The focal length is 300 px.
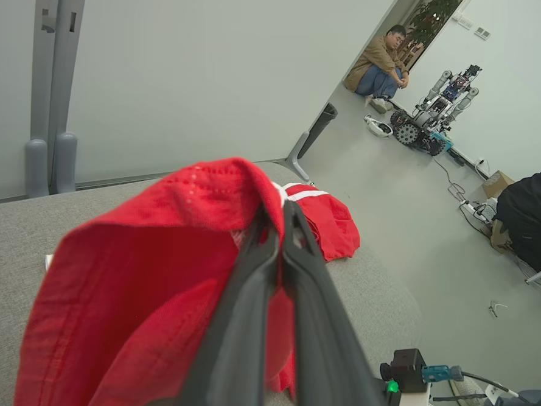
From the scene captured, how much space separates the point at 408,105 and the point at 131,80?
355.5 centimetres

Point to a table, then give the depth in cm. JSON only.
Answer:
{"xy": [386, 288], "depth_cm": 58.6}

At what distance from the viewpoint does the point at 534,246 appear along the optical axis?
6.376ft

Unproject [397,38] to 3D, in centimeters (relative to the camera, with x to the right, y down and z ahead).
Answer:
(138.2, -178.8, 311.8)

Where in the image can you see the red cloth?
(142, 276)

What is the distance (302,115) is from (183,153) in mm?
524

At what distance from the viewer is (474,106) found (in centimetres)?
312.2

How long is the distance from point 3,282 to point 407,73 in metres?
3.806

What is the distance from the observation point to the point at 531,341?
1.506 m

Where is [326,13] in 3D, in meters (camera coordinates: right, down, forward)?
(0.165, -0.558, 0.843)

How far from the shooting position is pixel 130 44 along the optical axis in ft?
1.857

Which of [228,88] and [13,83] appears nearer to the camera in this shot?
[13,83]

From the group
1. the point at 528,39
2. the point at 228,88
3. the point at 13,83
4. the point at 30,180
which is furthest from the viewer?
the point at 528,39

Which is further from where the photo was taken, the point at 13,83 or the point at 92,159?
the point at 92,159

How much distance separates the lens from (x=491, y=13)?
112.00 inches

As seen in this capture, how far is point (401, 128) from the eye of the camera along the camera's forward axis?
2.851 meters

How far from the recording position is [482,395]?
2.980 feet

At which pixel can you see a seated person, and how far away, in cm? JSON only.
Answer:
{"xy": [380, 64], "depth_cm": 309.9}

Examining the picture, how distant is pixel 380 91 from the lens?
3.238 m

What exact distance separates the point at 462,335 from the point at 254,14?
1.491 m
